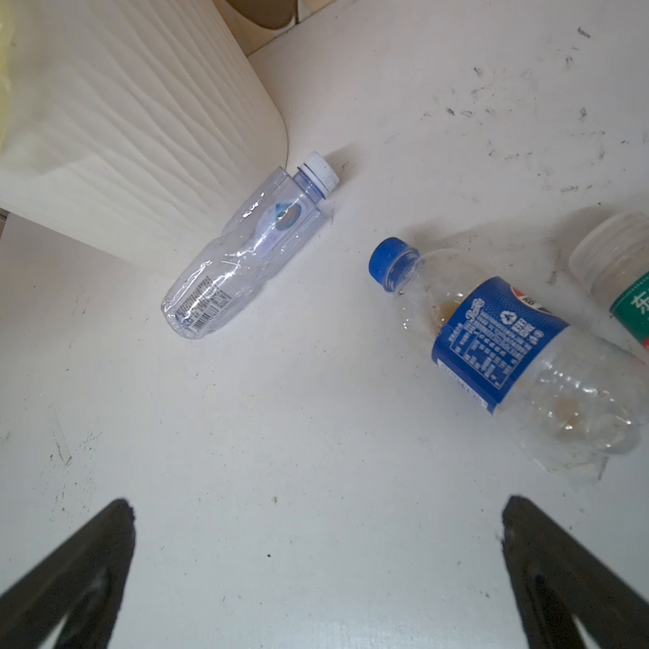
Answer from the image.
Would the tool's pointing direction hit within 0.049 meters of the blue-label bottle?
no
Compute the displacement from the fingertips to the white cap in the end-effector frame. Use m. Positive means right and up and forward.
[0.001, 0.047, 0.249]
Would the gripper still be short of the blue-label bottle after advancing 0.04 meters in the direction it points?
yes
